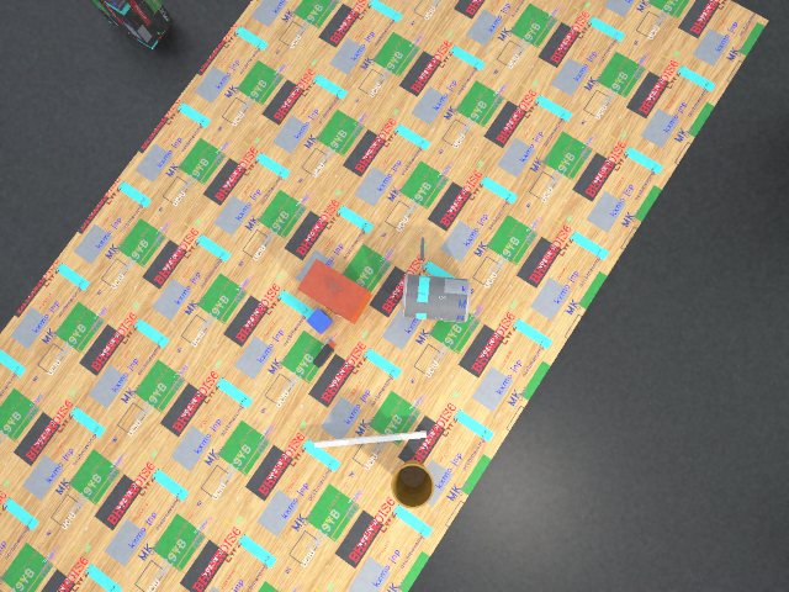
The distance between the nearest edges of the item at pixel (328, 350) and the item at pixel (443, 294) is 12.8 centimeters.
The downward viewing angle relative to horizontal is 81 degrees.
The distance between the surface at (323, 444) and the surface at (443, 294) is 32.0 centimeters.
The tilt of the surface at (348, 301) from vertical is 90 degrees.
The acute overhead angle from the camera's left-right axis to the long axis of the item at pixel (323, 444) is 6 degrees.
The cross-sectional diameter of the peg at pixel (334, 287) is 1.8 centimeters.
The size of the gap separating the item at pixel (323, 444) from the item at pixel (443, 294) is 18.7 centimeters.
